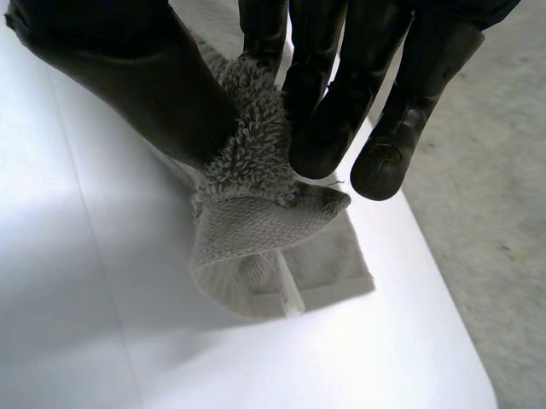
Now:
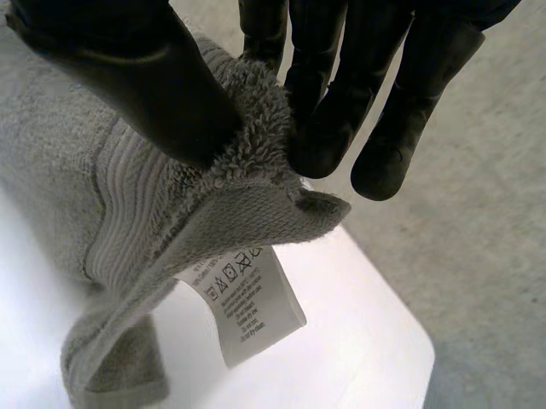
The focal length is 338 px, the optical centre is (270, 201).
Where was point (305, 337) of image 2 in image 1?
[367, 360]
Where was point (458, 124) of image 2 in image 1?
out of view
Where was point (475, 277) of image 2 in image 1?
out of view
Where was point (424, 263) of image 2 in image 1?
[518, 298]
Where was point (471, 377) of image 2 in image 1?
out of view
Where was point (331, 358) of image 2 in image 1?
[393, 397]
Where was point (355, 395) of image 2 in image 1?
out of view
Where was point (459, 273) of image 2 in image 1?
out of view
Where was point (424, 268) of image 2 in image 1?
[516, 305]
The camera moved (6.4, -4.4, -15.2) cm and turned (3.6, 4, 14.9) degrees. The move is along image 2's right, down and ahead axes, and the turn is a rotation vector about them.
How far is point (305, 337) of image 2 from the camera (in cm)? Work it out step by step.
Same point in image 1: (367, 360)
Lens distortion: small
Without the rotation = (367, 360) rotated by (-3.6, -4, -14.9) degrees = (385, 355)
Shift in x = 385 − 305 = 80 px
Pixels from centre = 385 − 270 = 115 px
Depth = (focal length × move right − pixels from centre × move ahead) ÷ shift = (338 × 6.4 − 115 × (-15.2)) ÷ 80 = (2163.2 − (-1748)) ÷ 80 = 3911.2 ÷ 80 = 48.9 cm
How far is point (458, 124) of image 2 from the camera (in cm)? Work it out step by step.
Same point in image 1: out of view, so can't triangulate
Depth ≈ 60.7 cm
